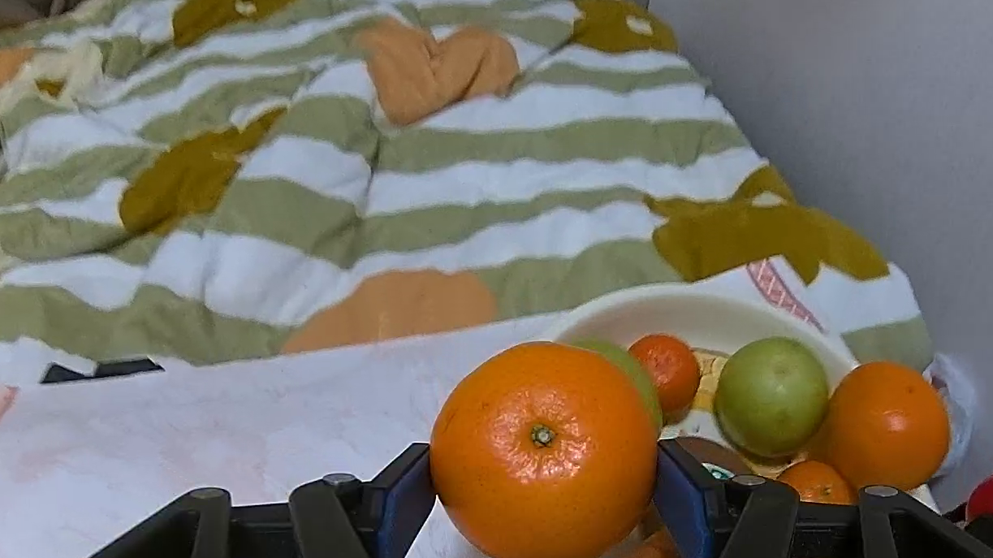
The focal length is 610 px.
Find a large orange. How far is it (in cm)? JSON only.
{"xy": [544, 455], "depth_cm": 12.9}
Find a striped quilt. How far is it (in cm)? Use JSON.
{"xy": [384, 158], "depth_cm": 65.6}
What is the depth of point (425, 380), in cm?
28.1
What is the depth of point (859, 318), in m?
0.475
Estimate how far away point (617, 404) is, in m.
0.138
